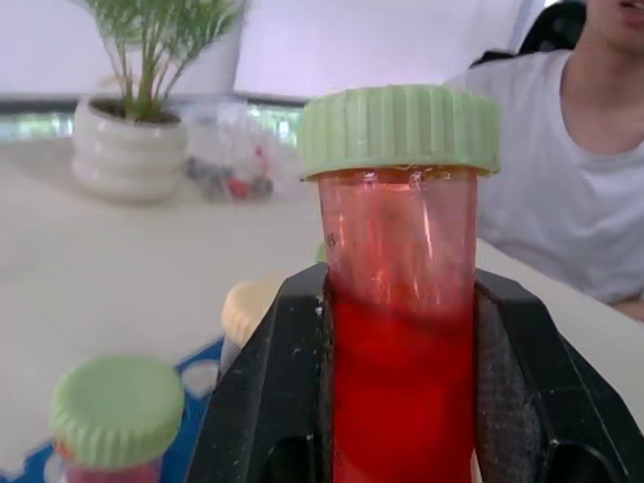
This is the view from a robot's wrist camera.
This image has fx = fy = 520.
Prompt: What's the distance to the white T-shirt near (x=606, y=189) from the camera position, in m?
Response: Its depth is about 0.719 m.

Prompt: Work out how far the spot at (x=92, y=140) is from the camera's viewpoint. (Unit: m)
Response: Roughly 0.451 m from the viewpoint.

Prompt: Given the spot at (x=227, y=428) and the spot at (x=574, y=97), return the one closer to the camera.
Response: Should be the spot at (x=227, y=428).

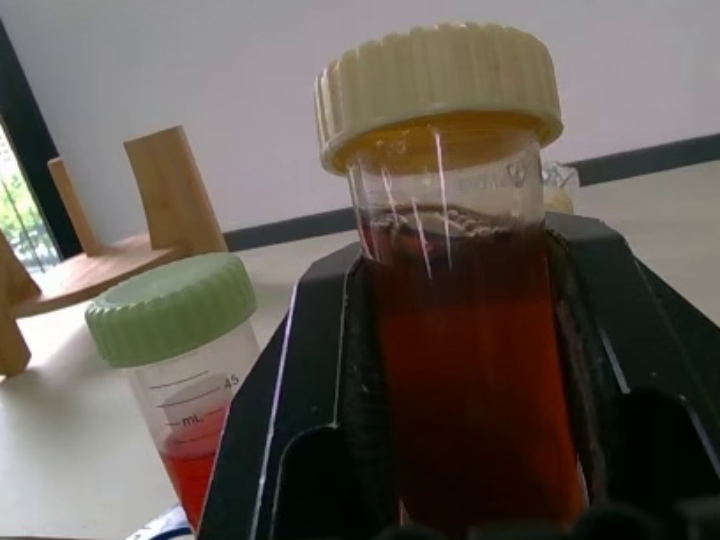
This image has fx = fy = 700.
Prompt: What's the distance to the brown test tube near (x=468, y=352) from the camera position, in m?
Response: Its depth is about 0.086 m.

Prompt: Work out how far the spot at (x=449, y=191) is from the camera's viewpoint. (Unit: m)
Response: Roughly 0.084 m from the viewpoint.

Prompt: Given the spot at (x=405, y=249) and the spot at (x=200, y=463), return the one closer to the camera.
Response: Should be the spot at (x=405, y=249).

